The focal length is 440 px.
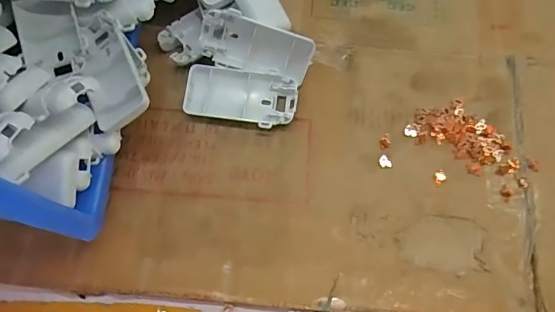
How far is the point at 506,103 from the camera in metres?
0.392

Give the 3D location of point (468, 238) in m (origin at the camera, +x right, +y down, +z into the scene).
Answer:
(0.155, 0.067, 0.358)

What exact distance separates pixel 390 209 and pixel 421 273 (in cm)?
5.5

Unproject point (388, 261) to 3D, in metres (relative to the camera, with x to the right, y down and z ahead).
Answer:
(0.088, 0.084, 0.350)

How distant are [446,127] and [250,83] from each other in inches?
6.83

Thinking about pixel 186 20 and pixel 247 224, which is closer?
pixel 247 224

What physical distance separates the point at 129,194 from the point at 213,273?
0.097 metres

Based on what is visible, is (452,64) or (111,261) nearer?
(111,261)

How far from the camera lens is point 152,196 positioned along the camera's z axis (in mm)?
365

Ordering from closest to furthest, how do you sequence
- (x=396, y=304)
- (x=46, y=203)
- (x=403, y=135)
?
(x=46, y=203) → (x=396, y=304) → (x=403, y=135)

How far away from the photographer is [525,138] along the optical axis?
1.253 ft

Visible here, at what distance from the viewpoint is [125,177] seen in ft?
1.208

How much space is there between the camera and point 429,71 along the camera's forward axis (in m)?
0.400

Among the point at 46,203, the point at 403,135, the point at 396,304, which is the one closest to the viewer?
the point at 46,203

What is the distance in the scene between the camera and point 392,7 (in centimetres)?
42.2

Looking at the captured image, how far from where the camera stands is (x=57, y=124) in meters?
0.301

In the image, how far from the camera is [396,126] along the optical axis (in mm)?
386

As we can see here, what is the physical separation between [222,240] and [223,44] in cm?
16.8

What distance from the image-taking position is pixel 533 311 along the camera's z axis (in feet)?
1.109

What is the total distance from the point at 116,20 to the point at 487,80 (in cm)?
32.1

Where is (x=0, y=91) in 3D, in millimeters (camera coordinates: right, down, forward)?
(-184, -43, 290)

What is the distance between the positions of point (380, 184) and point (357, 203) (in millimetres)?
26
